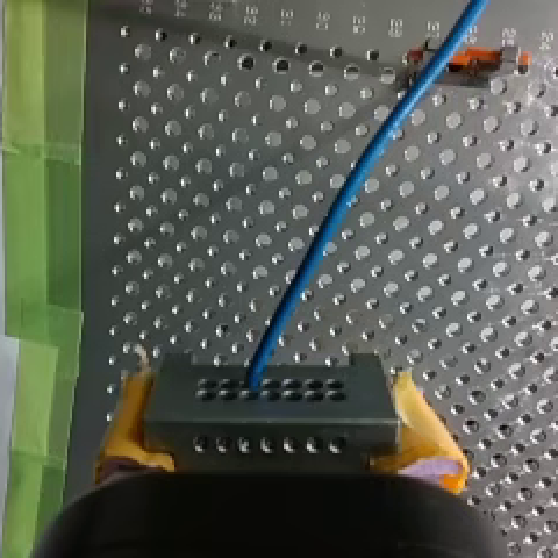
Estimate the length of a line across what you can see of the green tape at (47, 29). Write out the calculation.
True size ≈ 4.9 cm
Opposite edges: (5, 278), (79, 279)
Size in the image = √((79 - 5)² + (279 - 278)²) = 74 px
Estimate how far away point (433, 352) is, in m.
0.43
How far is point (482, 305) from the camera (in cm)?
41.6
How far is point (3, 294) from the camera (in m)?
0.45
